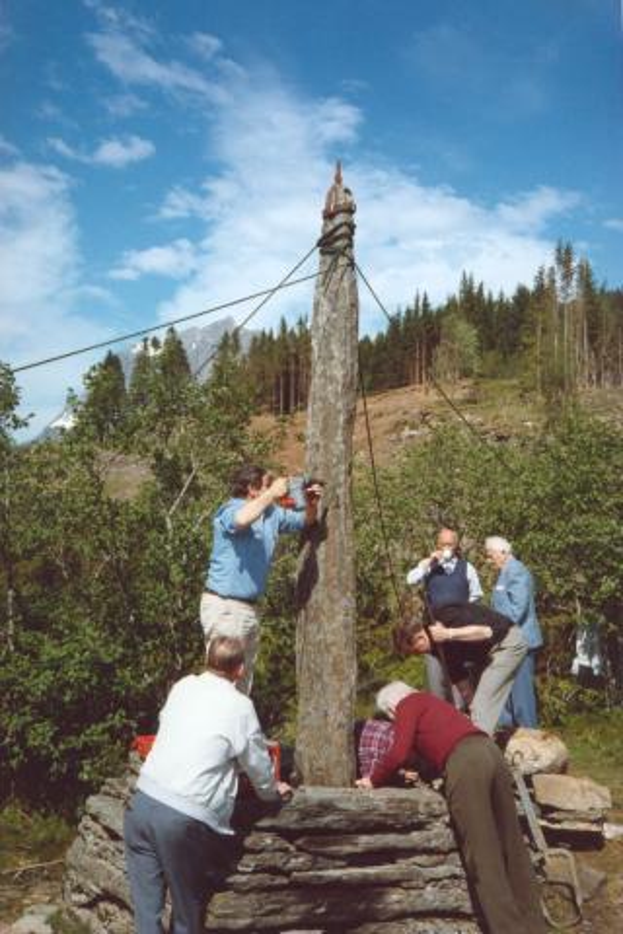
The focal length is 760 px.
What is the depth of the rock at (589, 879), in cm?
636.7
